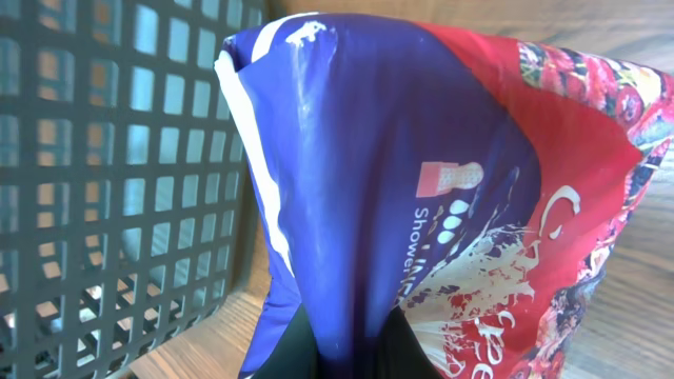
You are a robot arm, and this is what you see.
1. Not the pixel distance, the real one: how far is the spot at pixel 298,134 from the spot at pixel 40,297 in mm? Roughly is fine. Write numbers in words.
two hundred twenty-six millimetres
2. Nearer to camera: the spot at pixel 70,61, or the spot at pixel 216,191?
the spot at pixel 70,61
3. Check if the spot at pixel 21,178 is closer to camera than the spot at pixel 95,271.
yes
4. I need to know: is the spot at pixel 355,333 over 30 millimetres from the camera?
yes
5. If I drew a straight line from the spot at pixel 216,191 to the spot at pixel 95,271, how long would it be in mm? Roughly is fine. Write numbers in words.
one hundred six millimetres
6. What is the distance between the spot at pixel 70,61 and the spot at pixel 21,178, measured point to point in mm? Roughly is fine. Write numbers in words.
sixty-six millimetres
